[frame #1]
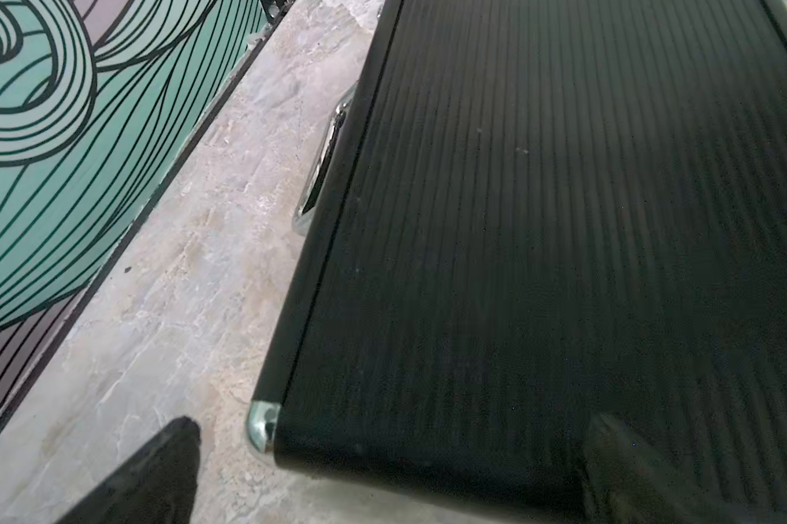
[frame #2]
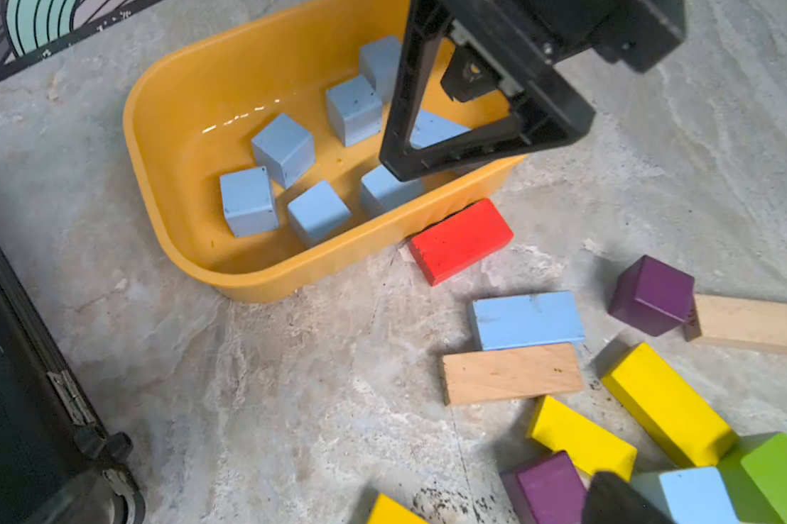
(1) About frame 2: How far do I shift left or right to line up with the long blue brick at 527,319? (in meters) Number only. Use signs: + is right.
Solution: +0.108
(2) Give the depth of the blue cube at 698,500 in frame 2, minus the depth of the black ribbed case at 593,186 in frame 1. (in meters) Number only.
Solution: 0.079
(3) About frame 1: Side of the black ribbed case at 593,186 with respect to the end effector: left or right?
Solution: right
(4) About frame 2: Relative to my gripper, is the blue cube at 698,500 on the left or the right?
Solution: right
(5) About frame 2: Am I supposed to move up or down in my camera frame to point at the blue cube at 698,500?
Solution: down
